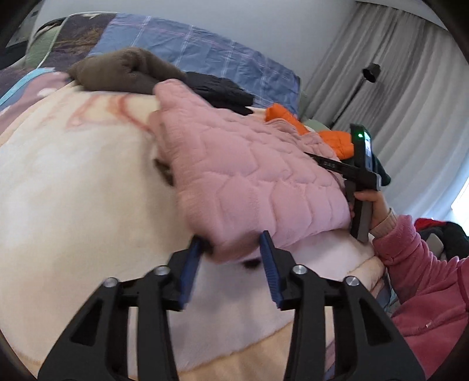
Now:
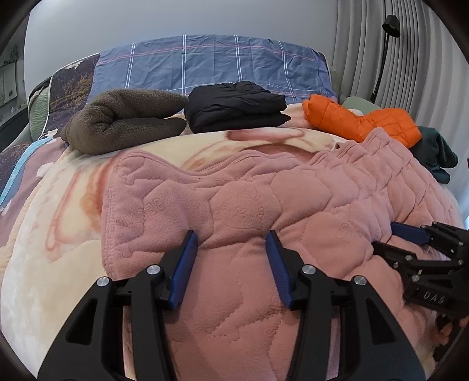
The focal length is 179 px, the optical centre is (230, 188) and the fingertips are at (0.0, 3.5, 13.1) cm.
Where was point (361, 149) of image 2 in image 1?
[299, 137]
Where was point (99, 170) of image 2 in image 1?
[117, 97]
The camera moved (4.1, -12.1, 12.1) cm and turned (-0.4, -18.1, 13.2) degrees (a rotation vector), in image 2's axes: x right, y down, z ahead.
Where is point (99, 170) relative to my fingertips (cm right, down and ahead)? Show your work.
Match in image 1: (117, 97)
Lens distortion: too large to triangulate
Depth ~ 24.5 cm
Right of the camera ~ -22.4 cm
Down from the camera ~ -3.2 cm
From the fingertips = (right, down, depth) - fingertips = (-22.4, -3.2, 24.5) - (0.0, 3.5, 13.1) = (-22.4, -6.7, 11.4) cm
Is that point where the fingertips would close? no
